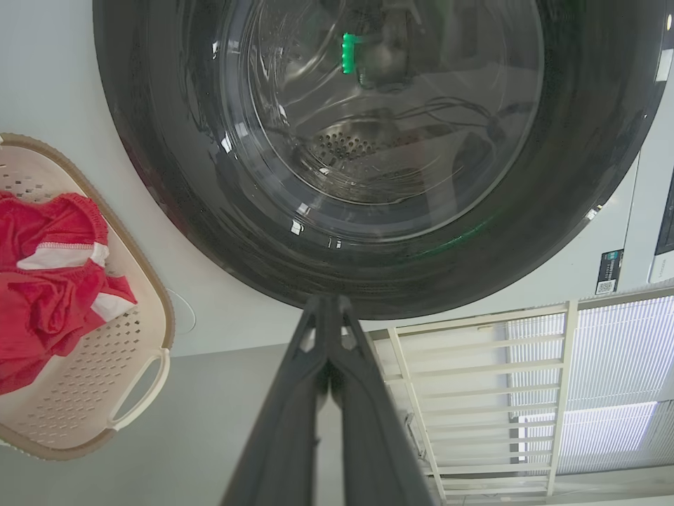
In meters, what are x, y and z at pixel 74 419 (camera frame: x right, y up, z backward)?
(-0.296, -0.188, -0.369)

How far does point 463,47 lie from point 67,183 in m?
0.45

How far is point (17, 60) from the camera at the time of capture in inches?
13.84

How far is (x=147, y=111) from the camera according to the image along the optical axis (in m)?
0.33

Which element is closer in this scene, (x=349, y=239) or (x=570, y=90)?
(x=570, y=90)

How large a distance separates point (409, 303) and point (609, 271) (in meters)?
0.25

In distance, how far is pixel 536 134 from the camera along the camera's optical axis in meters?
0.33

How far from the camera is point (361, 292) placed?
0.42m

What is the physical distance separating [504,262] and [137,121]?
16.05 inches

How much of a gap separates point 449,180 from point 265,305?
0.30m

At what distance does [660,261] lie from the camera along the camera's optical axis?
1.322ft

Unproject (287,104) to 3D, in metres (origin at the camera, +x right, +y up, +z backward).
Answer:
(-0.054, 0.166, -0.391)

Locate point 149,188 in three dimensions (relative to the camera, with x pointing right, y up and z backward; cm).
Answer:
(-20.6, 7.0, -37.8)

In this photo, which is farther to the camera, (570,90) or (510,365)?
(510,365)

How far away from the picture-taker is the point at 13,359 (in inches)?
11.22

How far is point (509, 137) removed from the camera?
340 mm

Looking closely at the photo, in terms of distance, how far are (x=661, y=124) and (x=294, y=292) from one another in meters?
0.42

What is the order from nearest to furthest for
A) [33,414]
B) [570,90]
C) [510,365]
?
[570,90], [33,414], [510,365]

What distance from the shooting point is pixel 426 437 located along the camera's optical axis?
2.15 m

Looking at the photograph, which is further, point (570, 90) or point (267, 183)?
point (267, 183)

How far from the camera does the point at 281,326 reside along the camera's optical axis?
20.62 inches

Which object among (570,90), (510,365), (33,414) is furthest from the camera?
(510,365)

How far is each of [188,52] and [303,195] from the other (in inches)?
7.14
